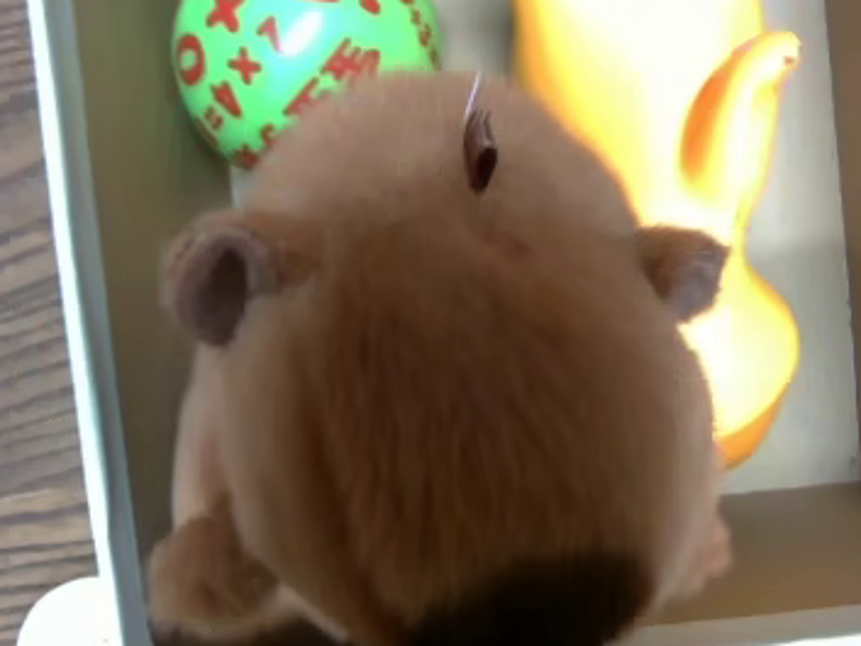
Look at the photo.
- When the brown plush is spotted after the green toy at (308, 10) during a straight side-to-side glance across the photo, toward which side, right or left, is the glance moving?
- Right
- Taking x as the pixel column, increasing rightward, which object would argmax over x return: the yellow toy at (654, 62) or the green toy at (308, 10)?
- The yellow toy
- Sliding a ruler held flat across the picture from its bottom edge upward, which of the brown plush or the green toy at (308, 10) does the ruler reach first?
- The brown plush
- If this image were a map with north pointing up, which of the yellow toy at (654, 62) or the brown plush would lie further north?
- The yellow toy
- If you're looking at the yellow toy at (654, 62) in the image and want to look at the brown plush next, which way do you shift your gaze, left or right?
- Left
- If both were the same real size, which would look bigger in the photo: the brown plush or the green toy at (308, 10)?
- The brown plush
